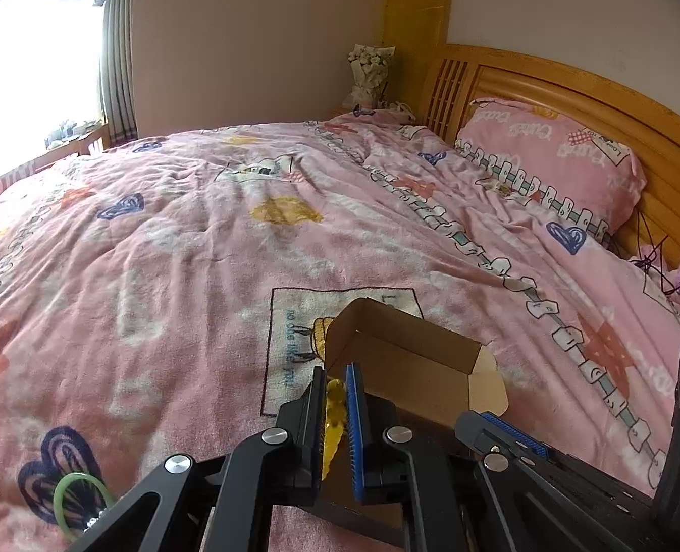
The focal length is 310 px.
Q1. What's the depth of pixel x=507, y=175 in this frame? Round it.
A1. 0.85 m

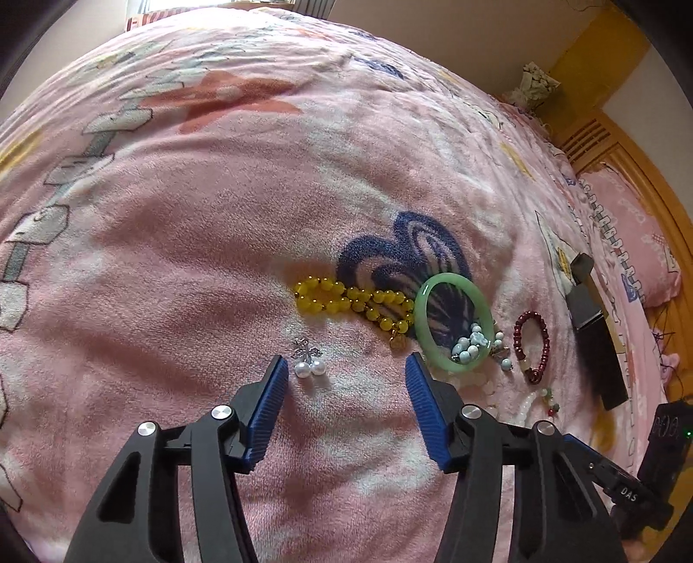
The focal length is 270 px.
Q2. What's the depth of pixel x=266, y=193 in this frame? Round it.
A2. 0.16 m

